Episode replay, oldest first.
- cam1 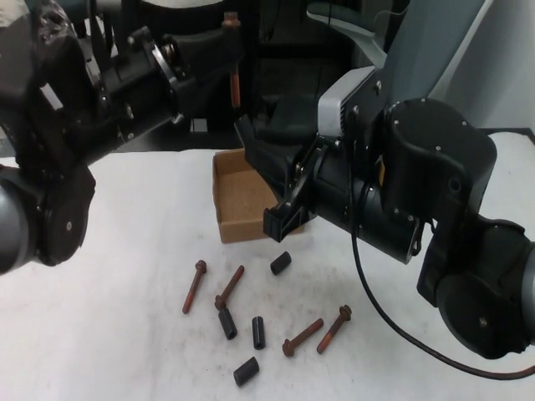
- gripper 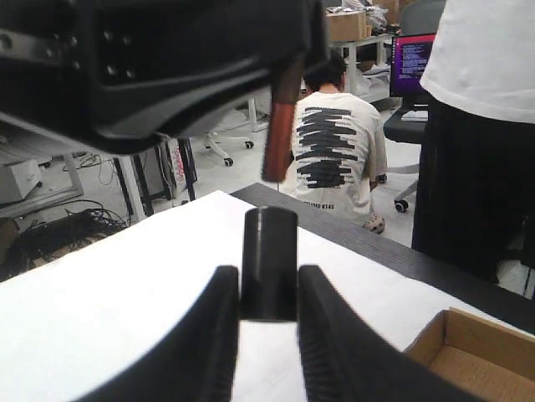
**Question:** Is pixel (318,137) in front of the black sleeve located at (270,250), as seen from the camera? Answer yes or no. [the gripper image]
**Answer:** No

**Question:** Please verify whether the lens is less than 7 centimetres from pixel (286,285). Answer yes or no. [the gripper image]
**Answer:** No

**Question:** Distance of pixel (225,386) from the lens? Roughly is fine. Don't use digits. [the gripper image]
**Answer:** Nine centimetres

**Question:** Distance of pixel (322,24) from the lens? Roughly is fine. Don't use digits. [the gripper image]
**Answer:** Thirteen centimetres

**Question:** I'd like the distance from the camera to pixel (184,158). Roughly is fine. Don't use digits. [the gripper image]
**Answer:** Two hundred twenty-eight centimetres

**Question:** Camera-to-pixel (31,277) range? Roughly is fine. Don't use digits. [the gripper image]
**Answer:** Sixty centimetres

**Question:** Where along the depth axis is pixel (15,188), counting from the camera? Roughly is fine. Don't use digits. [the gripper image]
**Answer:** Two hundred sixty-five centimetres

